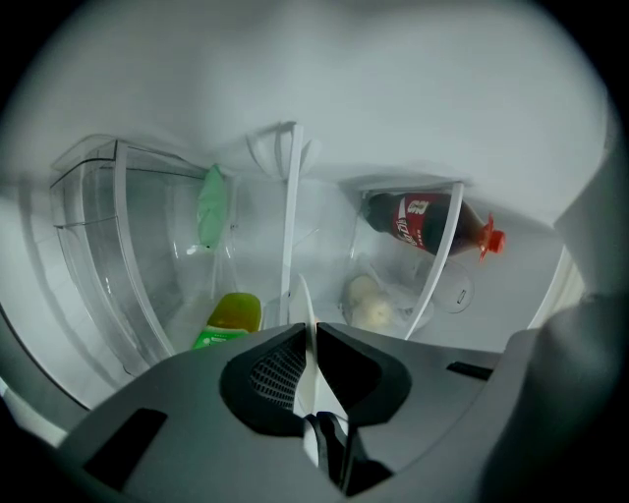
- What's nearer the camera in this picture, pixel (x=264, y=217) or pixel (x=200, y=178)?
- pixel (x=200, y=178)
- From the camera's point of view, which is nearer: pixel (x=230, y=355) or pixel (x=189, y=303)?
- pixel (x=230, y=355)
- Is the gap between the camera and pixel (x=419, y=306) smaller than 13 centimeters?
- no
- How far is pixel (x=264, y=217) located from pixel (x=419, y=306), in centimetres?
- 37.5 centimeters
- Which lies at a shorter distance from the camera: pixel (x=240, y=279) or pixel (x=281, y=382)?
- pixel (x=281, y=382)
